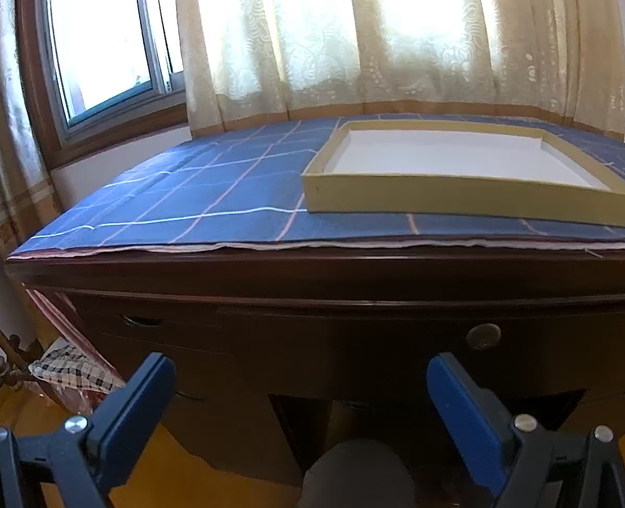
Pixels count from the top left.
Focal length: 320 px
(1) Is it point (345, 329) or point (384, 271) that's closer to the camera?
Solution: point (384, 271)
(2) Is it point (270, 360) or point (481, 113) that's closer to the camera?
Solution: point (270, 360)
(3) Is it point (335, 242) or point (167, 36) that's closer to the camera?
Solution: point (335, 242)
(4) Based on this photo, what's the distance between point (384, 271) and point (308, 170)? [millimetres] Digits only.
Solution: 105
(5) what's the real distance point (167, 36) to point (270, 360)
[millimetres] Digits only.
Solution: 973
(6) In this picture, how far from the camera is point (308, 170)? [millimetres] Digits only.
Solution: 252
